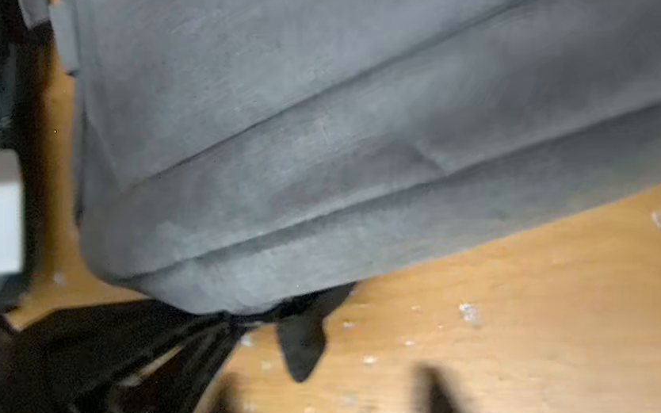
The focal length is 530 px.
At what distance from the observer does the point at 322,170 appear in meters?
0.165

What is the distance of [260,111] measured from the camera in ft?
0.596

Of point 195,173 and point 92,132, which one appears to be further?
point 92,132

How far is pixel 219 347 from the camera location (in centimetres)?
22.5

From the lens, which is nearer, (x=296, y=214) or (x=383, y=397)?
(x=296, y=214)

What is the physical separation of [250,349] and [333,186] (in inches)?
5.49

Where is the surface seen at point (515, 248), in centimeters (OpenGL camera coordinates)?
(6.6, -1.2, -20.3)

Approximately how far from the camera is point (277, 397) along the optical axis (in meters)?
0.271

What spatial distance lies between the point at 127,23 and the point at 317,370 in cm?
16.6

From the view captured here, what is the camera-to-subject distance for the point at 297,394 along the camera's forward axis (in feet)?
0.866

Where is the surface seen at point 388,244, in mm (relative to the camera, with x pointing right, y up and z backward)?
(17, -9, -163)

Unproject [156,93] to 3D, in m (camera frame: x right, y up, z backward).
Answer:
(-0.071, 0.043, -0.208)

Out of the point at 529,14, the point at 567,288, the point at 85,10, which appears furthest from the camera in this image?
the point at 85,10

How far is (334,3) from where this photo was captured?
167mm

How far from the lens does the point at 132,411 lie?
212 millimetres

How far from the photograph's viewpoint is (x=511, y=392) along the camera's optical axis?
0.210 metres

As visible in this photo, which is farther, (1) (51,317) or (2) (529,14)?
(1) (51,317)

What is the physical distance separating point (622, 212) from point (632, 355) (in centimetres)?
4.2

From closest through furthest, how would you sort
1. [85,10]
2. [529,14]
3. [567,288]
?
[529,14]
[567,288]
[85,10]

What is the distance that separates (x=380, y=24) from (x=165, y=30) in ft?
0.312

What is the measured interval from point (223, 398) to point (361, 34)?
0.357 feet

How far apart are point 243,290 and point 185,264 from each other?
0.084 feet

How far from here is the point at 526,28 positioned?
0.138 m
